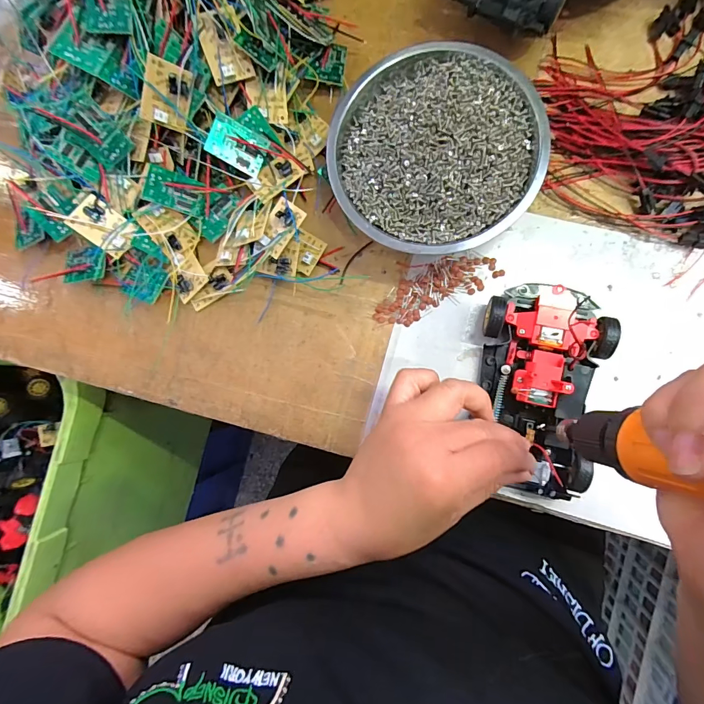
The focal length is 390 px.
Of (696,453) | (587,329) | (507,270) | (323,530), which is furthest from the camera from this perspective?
(507,270)

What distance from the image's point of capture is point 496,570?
0.303 metres

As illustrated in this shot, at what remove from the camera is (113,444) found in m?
0.509

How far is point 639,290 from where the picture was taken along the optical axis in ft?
0.899

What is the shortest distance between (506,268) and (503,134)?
90mm

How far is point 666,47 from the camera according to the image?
0.918 ft

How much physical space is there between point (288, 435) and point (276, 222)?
0.539 ft

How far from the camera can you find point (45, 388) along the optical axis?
0.536 m

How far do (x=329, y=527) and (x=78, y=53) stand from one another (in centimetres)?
35.4

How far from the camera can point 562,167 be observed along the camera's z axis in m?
0.289

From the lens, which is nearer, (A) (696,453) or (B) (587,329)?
(A) (696,453)

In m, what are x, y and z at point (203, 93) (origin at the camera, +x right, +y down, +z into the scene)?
(-0.108, -0.190, 0.302)

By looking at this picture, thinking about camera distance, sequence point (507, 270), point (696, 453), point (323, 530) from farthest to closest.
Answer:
point (507, 270)
point (323, 530)
point (696, 453)

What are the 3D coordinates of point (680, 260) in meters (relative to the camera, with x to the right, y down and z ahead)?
(0.239, -0.067, 0.268)

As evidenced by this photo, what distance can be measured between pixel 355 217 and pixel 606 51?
236 mm

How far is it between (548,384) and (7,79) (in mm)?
468

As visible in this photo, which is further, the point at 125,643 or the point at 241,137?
the point at 241,137

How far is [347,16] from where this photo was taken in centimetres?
32.6

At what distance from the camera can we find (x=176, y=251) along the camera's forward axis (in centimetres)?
32.8

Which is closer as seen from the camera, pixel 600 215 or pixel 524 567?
pixel 600 215

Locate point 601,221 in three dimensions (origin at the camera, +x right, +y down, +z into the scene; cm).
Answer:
(18.9, -9.9, 28.4)

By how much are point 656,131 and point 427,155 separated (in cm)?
16.9

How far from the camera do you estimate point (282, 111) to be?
1.027 ft
